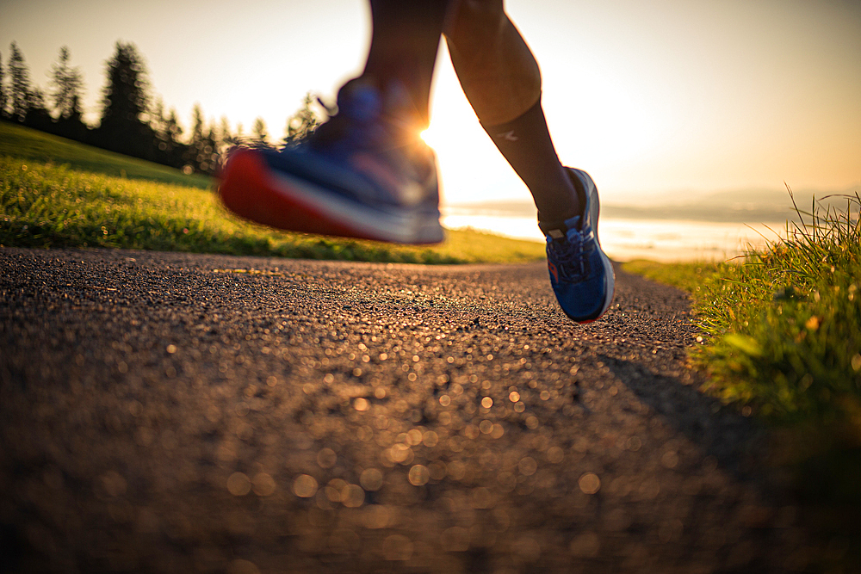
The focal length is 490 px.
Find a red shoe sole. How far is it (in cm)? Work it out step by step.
Pixel: (274, 200)
Edge pixels: (224, 173), (384, 240)
Size in the image = √((384 - 224)² + (240 - 173)²) = 173 px
Actual size ≈ 20.8 cm
Distance from the camera = focal length · actual size / size in the image = 490 · 20.8 / 173 = 58.9 cm
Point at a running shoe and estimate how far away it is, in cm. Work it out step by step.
Pixel: (344, 175)
Edge pixels: (219, 189), (436, 163)
Size in the image = √((436 - 219)² + (189 - 163)²) = 219 px
Actual size ≈ 26.5 cm
Distance from the camera = focal length · actual size / size in the image = 490 · 26.5 / 219 = 59.3 cm
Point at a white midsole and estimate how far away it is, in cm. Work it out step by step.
Pixel: (362, 214)
Edge pixels: (272, 176), (441, 238)
Size in the image = √((441 - 272)² + (238 - 176)²) = 180 px
Actual size ≈ 22.4 cm
Distance from the camera = focal length · actual size / size in the image = 490 · 22.4 / 180 = 61.0 cm
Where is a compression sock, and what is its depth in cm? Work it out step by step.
Pixel: (537, 164)
Edge pixels: (512, 120), (567, 219)
Size in the image = √((567 - 512)² + (219 - 120)²) = 113 px
Actual size ≈ 18.3 cm
Distance from the camera = focal length · actual size / size in the image = 490 · 18.3 / 113 = 79.4 cm
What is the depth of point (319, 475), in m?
0.40
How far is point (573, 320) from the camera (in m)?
0.85
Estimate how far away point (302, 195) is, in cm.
58.1
